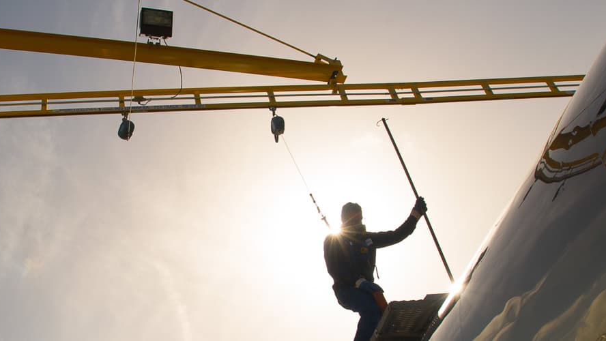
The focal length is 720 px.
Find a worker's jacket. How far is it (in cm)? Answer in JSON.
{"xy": [358, 251], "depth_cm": 440.5}
